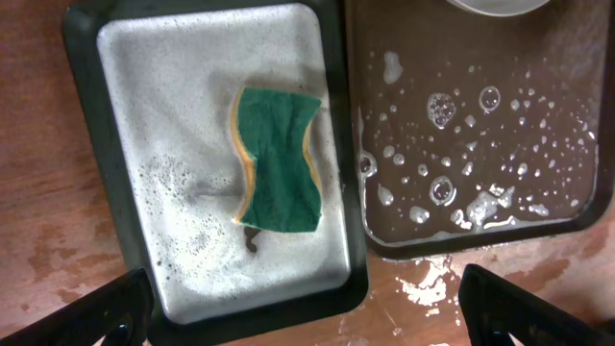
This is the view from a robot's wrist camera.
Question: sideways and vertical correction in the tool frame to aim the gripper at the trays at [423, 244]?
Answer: right: 11.8 cm / down: 13.4 cm

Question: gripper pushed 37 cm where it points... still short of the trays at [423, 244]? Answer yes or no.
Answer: no

